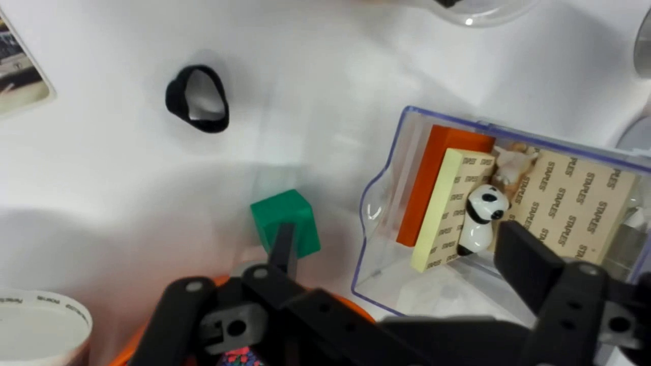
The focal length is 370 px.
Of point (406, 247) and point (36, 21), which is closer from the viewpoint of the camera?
point (36, 21)

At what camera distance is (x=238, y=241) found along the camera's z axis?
8.91 inches

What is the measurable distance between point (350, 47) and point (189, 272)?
16.1cm

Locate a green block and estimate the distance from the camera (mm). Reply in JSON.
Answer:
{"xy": [292, 210], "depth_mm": 208}

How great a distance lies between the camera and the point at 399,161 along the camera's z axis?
0.26 m

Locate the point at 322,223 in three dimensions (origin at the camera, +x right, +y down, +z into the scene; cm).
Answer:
(-0.4, 2.5, 24.8)

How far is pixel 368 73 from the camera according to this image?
22.4 cm

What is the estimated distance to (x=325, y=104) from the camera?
219 mm

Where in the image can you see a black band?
(175, 96)

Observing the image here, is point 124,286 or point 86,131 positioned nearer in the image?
point 86,131

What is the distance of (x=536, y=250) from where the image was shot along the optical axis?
0.425ft

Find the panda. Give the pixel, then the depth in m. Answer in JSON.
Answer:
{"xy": [475, 236], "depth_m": 0.255}

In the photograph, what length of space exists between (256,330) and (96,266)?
129 millimetres

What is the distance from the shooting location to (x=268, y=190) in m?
0.22

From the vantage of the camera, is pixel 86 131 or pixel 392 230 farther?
pixel 392 230

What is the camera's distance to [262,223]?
203 millimetres

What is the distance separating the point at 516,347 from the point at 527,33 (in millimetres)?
249

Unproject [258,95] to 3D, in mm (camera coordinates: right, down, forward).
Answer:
(-38, -49, 201)

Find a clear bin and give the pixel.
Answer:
[447, 120]

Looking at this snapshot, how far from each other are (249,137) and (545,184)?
18.7 cm

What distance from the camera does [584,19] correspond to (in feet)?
0.93
